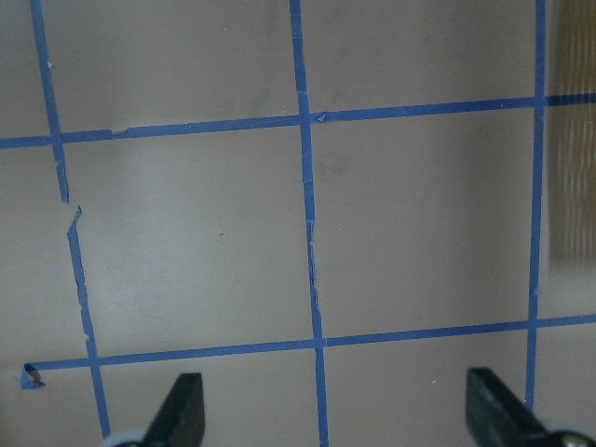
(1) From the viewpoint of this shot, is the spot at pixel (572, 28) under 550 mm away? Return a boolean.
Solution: True
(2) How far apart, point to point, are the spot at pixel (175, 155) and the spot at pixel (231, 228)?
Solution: It's about 92 mm.
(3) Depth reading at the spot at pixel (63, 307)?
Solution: 455 mm.
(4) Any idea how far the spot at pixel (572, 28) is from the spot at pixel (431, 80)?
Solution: It's about 147 mm.
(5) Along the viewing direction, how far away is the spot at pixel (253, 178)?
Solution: Its depth is about 437 mm.
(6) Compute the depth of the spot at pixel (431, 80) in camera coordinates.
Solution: 426 mm, roughly.
